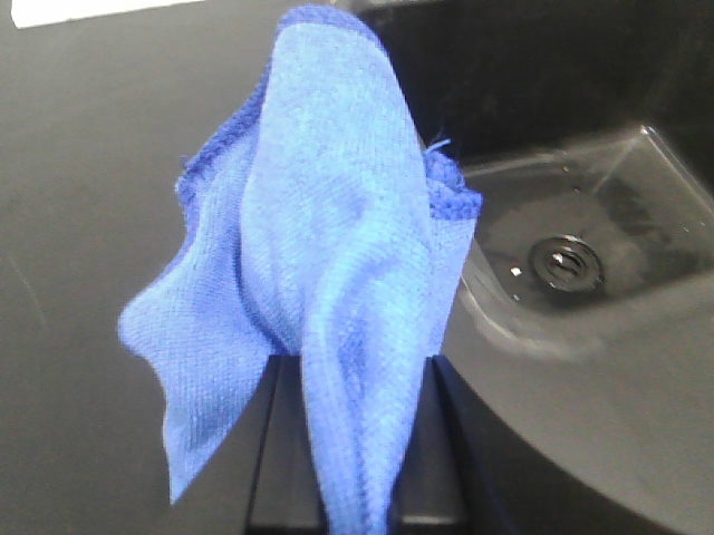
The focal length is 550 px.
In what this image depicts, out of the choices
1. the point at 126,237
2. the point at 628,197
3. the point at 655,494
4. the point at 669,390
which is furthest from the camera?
the point at 628,197

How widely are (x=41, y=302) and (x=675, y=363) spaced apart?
1.207 ft

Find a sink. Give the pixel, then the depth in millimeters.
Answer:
[658, 212], 743 millimeters

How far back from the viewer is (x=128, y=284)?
34.7 cm

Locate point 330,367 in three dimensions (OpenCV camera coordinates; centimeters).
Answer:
(-0.4, 2.0, 9.1)

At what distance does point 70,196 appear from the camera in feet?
1.312

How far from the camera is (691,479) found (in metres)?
0.270

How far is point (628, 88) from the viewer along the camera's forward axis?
2.451 ft

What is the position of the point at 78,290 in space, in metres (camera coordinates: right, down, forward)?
(-0.171, 0.026, 0.344)

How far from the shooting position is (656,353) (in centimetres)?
31.0

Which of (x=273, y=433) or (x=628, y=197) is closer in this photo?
(x=273, y=433)

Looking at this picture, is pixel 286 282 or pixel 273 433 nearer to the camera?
pixel 273 433

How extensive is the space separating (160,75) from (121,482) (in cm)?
36.2

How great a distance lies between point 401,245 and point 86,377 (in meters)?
0.263

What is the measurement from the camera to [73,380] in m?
0.303

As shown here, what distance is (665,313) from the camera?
32.6cm

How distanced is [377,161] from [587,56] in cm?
67.7

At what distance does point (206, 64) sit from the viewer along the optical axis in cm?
51.6
